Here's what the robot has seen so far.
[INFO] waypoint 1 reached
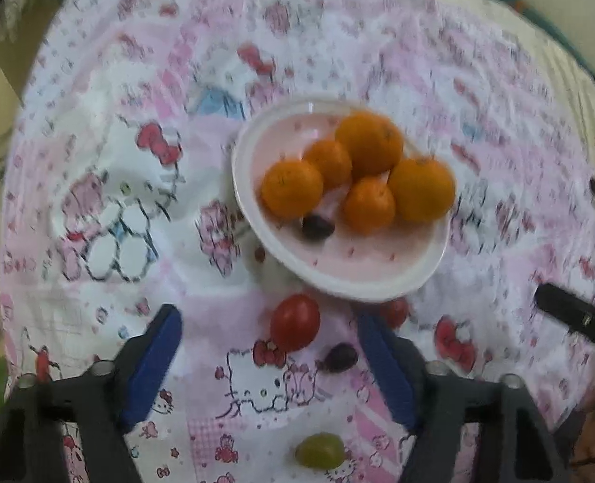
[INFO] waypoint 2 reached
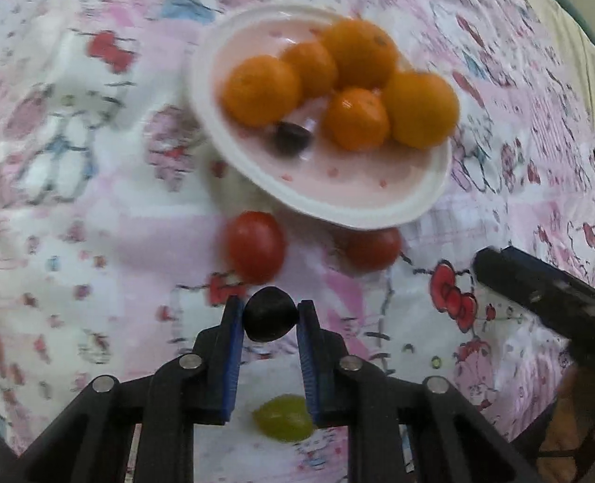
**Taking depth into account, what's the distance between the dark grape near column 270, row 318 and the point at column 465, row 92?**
28.0 centimetres.

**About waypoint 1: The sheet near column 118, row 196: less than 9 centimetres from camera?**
No.

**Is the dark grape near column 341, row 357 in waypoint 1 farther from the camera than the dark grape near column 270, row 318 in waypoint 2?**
Yes.

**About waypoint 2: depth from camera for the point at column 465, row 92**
22.7 centimetres.

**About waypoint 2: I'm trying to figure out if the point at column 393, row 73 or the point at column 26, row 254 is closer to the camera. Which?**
The point at column 26, row 254.

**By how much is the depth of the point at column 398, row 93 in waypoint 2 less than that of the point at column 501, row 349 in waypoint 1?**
4.7 centimetres.

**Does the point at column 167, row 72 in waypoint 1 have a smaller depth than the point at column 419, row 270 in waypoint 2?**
No.

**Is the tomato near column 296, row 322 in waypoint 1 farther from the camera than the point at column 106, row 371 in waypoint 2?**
Yes.

